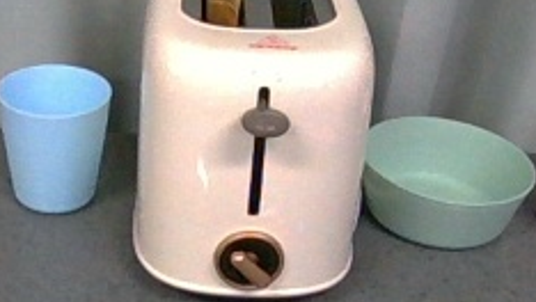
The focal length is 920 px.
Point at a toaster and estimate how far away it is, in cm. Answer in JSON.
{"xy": [253, 108], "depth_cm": 47.8}
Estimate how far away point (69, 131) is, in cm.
60.4
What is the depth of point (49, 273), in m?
0.585
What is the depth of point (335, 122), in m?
0.489
